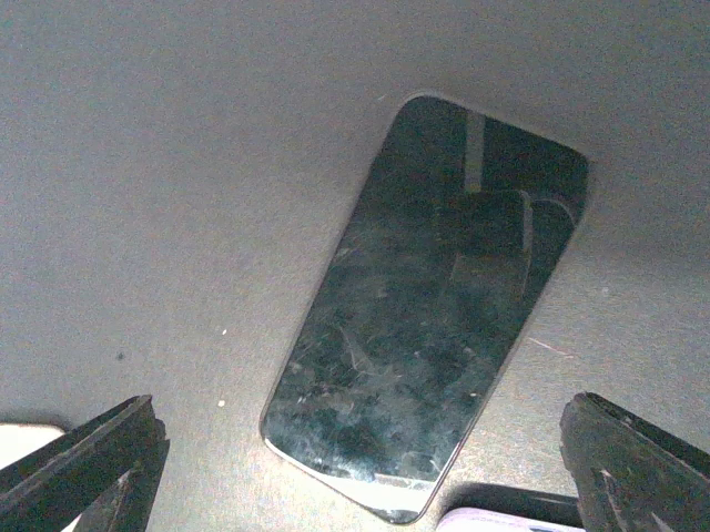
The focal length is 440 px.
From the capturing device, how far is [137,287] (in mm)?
197

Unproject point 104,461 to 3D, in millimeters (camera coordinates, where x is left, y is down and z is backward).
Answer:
(42, 33, -73)

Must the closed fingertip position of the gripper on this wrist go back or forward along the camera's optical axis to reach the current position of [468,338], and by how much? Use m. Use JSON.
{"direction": "forward", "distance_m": 0.059}

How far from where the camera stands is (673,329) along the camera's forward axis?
136 mm

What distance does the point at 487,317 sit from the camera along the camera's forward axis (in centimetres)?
15.2

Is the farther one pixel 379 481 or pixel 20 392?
pixel 20 392

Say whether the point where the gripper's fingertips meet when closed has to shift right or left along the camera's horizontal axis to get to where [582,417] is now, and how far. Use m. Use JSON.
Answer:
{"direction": "right", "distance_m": 0.044}

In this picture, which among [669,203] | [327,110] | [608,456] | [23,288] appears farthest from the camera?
[23,288]

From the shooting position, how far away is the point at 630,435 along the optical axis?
71 millimetres

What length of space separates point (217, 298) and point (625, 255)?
0.153 meters

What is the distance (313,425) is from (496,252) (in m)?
0.100

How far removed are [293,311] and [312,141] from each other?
0.067 meters

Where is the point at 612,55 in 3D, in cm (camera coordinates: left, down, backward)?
(-8.1, -6.6, -13.3)

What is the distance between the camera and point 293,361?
17.7 centimetres

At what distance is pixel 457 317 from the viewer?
0.155m

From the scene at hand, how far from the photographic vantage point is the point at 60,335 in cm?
21.5

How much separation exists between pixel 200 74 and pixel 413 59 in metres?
0.088

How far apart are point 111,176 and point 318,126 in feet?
0.336

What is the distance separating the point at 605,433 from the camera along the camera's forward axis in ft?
0.256

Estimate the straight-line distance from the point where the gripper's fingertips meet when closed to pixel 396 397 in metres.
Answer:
0.073

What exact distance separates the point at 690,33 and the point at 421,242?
10.0 cm

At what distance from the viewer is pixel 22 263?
21.8 centimetres

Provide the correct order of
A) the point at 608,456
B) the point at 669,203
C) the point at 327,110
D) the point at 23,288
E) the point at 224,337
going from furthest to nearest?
the point at 23,288, the point at 224,337, the point at 327,110, the point at 669,203, the point at 608,456

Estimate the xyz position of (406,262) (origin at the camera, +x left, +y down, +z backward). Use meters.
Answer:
(-0.020, -0.002, -0.159)

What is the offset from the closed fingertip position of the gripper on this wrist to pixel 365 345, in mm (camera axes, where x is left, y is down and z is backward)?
(-3, -3, -71)

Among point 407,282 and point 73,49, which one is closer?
point 407,282

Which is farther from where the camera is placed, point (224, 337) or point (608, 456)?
point (224, 337)
